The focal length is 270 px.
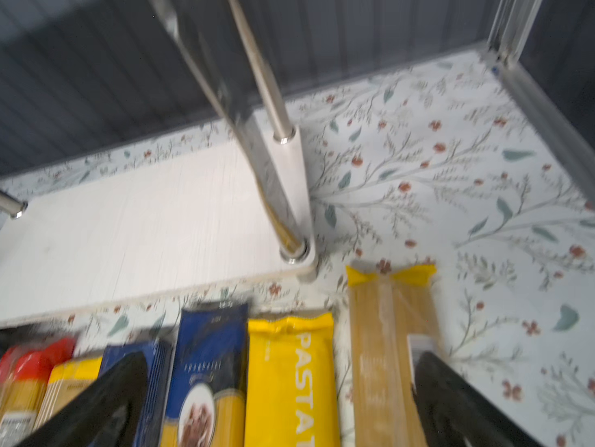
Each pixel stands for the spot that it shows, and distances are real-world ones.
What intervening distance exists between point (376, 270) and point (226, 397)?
196 millimetres

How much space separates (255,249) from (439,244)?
0.202 m

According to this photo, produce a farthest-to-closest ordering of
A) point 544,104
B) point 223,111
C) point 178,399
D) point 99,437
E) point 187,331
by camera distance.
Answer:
point 544,104, point 187,331, point 178,399, point 223,111, point 99,437

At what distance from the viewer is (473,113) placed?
15.10 inches

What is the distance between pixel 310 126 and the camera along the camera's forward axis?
0.450m

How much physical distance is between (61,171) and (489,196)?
787mm

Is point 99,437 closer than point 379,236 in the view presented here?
Yes

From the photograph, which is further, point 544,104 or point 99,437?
point 544,104

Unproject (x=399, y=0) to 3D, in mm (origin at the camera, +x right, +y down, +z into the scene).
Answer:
(156, -322, 417)

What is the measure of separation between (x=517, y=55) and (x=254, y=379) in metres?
0.596

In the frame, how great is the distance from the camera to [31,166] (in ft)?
2.152

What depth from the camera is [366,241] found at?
1.092ft

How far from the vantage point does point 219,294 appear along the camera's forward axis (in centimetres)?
34.3

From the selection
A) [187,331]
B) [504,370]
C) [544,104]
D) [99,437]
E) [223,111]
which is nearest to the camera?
[99,437]

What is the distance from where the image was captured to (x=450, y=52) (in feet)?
1.530

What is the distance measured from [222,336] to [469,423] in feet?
0.855

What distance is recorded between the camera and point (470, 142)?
0.363 metres

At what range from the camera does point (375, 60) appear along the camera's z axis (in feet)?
1.614

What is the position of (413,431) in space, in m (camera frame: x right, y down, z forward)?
(0.088, 0.149, 0.222)

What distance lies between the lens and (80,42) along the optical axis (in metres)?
0.431

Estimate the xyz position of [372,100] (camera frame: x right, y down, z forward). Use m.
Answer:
(0.120, -0.186, 0.442)

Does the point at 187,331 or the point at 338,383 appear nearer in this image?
the point at 338,383

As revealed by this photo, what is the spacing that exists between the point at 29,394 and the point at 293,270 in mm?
335
